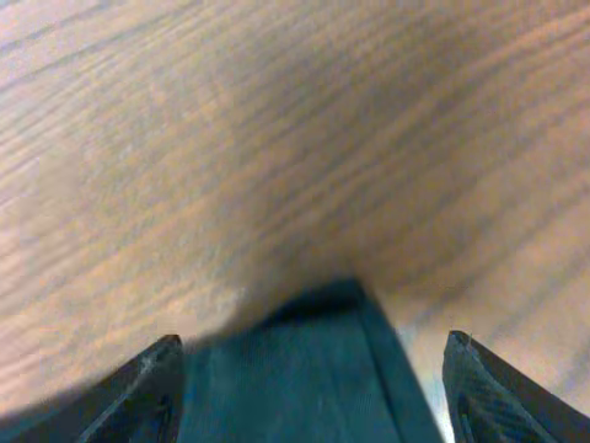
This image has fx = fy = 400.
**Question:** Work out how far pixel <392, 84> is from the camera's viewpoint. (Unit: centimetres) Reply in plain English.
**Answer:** The camera is 13.7 cm from pixel <392, 84>.

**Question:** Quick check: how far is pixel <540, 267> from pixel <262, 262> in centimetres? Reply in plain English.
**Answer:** 9.2 cm

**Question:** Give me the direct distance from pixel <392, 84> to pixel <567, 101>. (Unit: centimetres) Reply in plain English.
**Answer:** Around 5.6 cm, point to point.

